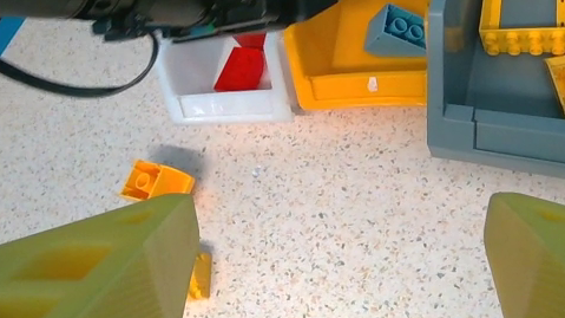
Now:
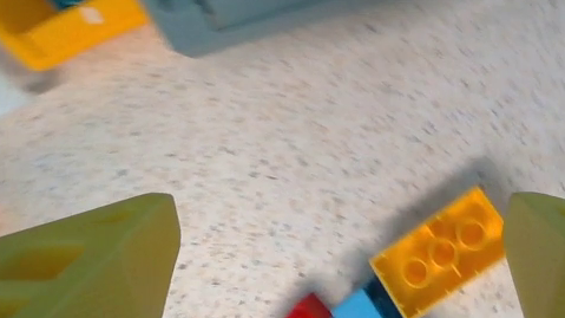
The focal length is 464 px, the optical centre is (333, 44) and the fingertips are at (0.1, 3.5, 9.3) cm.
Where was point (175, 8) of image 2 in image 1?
[446, 114]
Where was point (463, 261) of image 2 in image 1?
out of view
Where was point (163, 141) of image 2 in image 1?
[367, 206]
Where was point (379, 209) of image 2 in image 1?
out of view
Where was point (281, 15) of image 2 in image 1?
[532, 161]
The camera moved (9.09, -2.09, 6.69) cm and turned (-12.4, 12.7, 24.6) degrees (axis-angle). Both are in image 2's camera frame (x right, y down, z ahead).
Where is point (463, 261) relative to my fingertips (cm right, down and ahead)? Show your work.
Same point in image 1: out of view, so can't triangulate
Estimated depth: about 21.0 cm
Right of the camera = (x - centre x) * depth / focal length = (463 - 333) * 21.0 / 464 = 5.9 cm
Down from the camera = (y - centre y) * depth / focal length = (261 - 44) * 21.0 / 464 = 9.8 cm
From the fingertips = (right, down, depth) - fingertips = (5.9, 9.8, 21.0) - (0.1, 3.5, 9.3) = (5.8, 6.3, 11.7) cm
Between the fingers? no
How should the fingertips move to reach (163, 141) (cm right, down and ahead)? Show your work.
Same point in image 1: (367, 206)
Lens distortion: small
Corrected for the turn = (367, 206) rotated by (12.4, -12.7, -24.6) degrees = (308, 96)
Shift in x = 308 - 163 = 145 px
Pixels from centre = 308 - 333 = -25 px
Depth = (focal length * move right - pixels from centre * move ahead) / shift = (464 * 9.09 - (-25) * 6.69) / 145 = (4217.76 - (-167.25)) / 145 = 4385.01 / 145 = 30.2 cm
Right of the camera = (x - centre x) * depth / focal length = (163 - 333) * 30.2 / 464 = -11.1 cm
Down from the camera = (y - centre y) * depth / focal length = (141 - 44) * 30.2 / 464 = 6.3 cm
From the fingertips = (right, down, depth) - fingertips = (-11.1, 6.3, 30.2) - (0.1, 3.5, 9.3) = (-11.2, 2.8, 20.9) cm
Between the fingers? no
